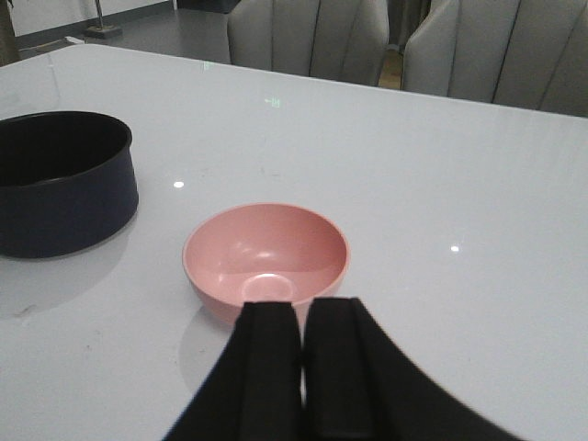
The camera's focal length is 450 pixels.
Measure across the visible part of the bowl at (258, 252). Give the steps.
Physical span ~ 12.9 cm
Edges: (183, 263), (347, 263)
Span in the image = 347 - 183 = 164 px
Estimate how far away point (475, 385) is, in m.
0.334
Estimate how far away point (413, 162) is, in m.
0.620
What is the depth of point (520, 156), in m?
0.639
